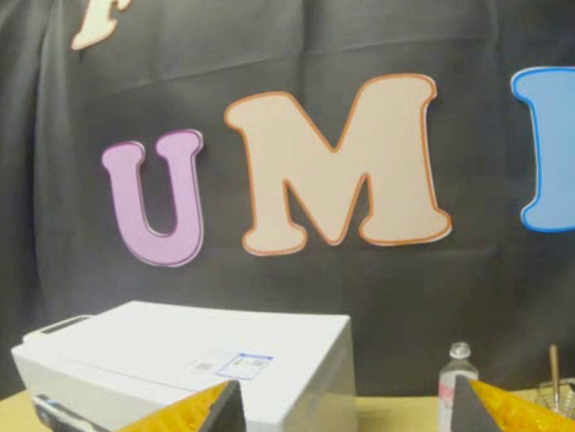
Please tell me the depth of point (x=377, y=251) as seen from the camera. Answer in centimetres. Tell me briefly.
The distance between the lens and point (x=377, y=251) is 63.9 centimetres.
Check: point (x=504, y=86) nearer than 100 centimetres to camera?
yes
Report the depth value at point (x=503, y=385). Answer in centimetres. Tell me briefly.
Point (x=503, y=385) appears at a camera distance of 58.7 centimetres.
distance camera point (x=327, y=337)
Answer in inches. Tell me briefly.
The depth of point (x=327, y=337) is 19.1 inches.
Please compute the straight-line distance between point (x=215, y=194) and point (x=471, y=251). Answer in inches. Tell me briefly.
Measured in 3D, the distance from point (x=215, y=194) to point (x=471, y=251) is 18.0 inches.
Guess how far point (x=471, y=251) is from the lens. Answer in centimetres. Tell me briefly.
Point (x=471, y=251) lies at roughly 58.7 centimetres from the camera.
